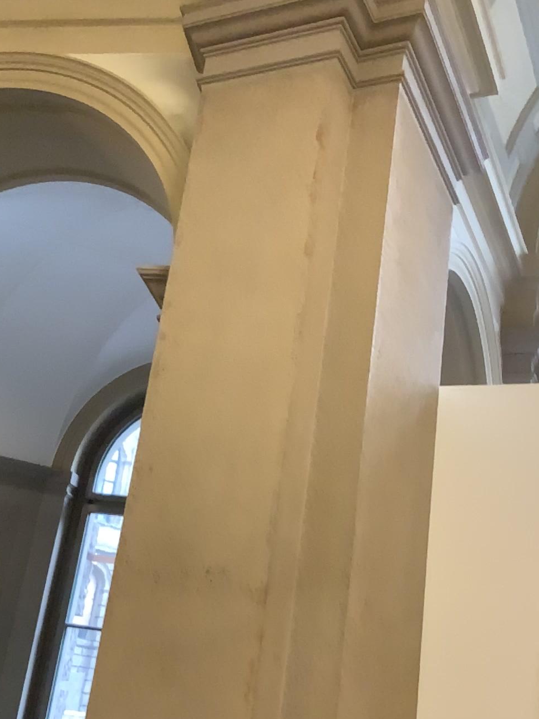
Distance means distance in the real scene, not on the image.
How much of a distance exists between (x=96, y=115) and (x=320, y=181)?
1295mm

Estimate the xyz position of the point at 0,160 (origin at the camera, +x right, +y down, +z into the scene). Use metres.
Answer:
(-1.28, -0.95, 4.26)

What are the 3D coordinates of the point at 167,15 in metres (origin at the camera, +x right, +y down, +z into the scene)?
(-0.44, -1.46, 3.84)

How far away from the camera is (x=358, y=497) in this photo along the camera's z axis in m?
2.81

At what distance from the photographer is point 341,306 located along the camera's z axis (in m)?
2.94

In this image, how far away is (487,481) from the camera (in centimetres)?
353

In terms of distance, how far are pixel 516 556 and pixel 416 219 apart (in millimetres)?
1356

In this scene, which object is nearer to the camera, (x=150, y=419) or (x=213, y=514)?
(x=213, y=514)

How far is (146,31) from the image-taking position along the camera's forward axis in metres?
3.84

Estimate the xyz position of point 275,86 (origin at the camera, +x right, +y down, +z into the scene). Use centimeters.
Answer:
(2, -99, 328)

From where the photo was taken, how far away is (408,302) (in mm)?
3440

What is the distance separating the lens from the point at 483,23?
391 cm

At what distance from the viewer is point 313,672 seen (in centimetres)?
257

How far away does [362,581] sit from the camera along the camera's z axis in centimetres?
276

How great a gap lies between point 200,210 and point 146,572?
50.5 inches

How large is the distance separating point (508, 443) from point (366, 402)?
3.02 feet

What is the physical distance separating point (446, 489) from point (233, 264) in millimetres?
1310

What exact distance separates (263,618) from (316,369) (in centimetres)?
81

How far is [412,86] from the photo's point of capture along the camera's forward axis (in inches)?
140

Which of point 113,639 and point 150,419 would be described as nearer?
point 113,639
